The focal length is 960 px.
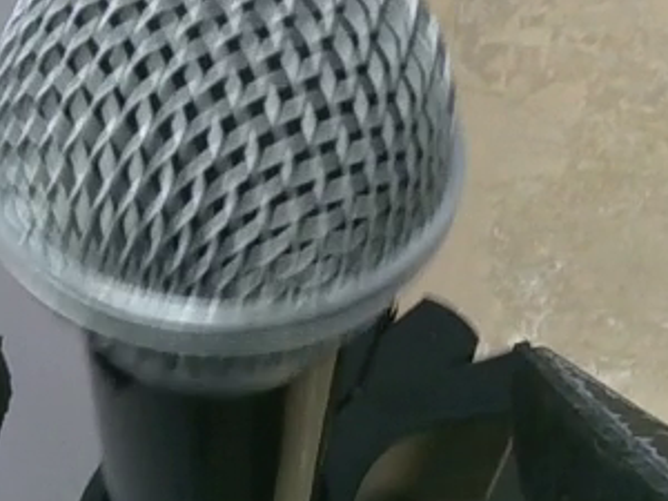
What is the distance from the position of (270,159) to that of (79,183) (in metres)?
0.018

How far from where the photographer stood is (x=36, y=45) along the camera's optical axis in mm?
87

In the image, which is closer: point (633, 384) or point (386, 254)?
point (386, 254)

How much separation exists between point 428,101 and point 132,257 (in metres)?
0.032

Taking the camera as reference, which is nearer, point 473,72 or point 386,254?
point 386,254

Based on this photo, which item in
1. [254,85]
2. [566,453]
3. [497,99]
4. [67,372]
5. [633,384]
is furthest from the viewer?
[497,99]

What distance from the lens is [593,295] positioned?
1.624ft

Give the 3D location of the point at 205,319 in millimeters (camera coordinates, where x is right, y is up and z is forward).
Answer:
(-12, -6, 87)

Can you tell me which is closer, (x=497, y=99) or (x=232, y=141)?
(x=232, y=141)

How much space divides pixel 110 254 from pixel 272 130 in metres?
0.019

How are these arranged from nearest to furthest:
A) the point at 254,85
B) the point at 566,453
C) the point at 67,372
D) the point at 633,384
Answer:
the point at 254,85 < the point at 566,453 < the point at 67,372 < the point at 633,384

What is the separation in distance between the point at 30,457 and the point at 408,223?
1.203 feet

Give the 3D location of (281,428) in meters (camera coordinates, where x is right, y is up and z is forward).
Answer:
(-0.007, -0.023, 0.124)

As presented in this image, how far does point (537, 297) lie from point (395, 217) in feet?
1.395

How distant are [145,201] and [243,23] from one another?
0.018 metres

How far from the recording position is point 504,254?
0.515 meters

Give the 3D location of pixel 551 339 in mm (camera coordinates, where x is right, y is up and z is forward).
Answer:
(111, -45, 496)

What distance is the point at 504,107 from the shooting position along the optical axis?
53.7cm

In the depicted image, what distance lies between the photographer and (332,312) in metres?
0.091

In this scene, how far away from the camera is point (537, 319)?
50.1cm

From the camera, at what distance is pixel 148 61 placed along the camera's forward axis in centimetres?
8.4

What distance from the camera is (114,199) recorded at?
0.087 metres

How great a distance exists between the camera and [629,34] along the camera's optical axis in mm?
524
